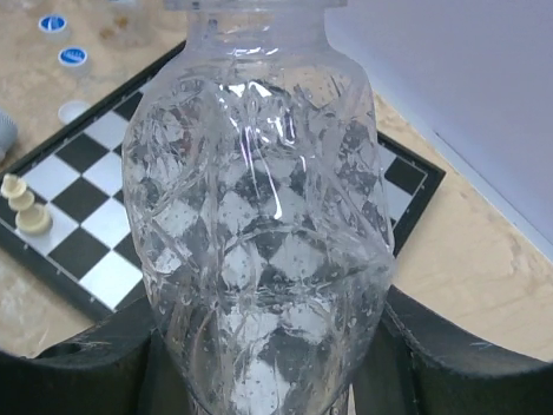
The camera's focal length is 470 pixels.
**Question:** nearer the camera? the spot at (344, 364) or the spot at (180, 31)
**Answer:** the spot at (344, 364)

**Question:** Is the spot at (71, 189) out past 80 cm from the camera? Answer yes or no.
**Answer:** no

**Question:** How far back from the lens is the spot at (153, 68)?
**Answer:** approx. 48.4 cm

**Question:** Report the point-to-point distance between the spot at (180, 31) and the spot at (344, 364).
**Answer:** approx. 54.2 cm

**Question:** The spot at (91, 109) is how far from the camera?
**Answer:** approx. 44.5 cm

